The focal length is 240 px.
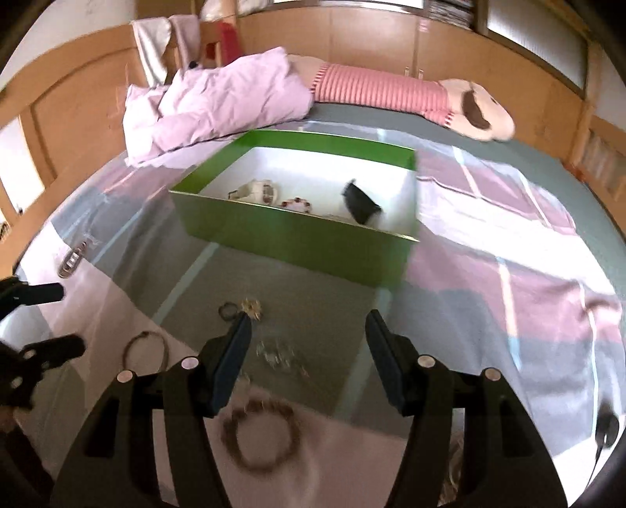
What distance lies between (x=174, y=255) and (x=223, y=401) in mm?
253

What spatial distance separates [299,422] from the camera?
0.152 m

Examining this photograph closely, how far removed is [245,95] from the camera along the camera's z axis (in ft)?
1.651

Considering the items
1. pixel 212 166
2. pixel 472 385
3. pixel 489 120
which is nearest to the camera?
pixel 472 385

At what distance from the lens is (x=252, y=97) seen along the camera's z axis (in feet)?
1.666

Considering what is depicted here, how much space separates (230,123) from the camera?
510 mm

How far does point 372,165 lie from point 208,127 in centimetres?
41.5

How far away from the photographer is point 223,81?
1.659 feet

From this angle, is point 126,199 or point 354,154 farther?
point 126,199

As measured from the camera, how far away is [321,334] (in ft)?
0.673

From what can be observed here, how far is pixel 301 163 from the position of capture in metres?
0.380

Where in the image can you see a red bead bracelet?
[297, 204]

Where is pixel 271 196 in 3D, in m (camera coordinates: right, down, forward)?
(-0.053, -0.080, 0.328)

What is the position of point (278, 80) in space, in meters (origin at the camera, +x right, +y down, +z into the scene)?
(-0.085, -0.474, 0.528)

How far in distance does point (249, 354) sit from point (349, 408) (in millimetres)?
97

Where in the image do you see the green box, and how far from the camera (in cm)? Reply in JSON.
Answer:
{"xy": [294, 242], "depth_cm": 23.0}

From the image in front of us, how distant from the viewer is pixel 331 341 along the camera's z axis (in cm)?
20.0

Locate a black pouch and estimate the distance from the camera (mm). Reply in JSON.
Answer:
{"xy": [362, 205], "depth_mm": 293}

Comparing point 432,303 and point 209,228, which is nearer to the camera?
point 432,303

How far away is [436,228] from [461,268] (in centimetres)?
7.4
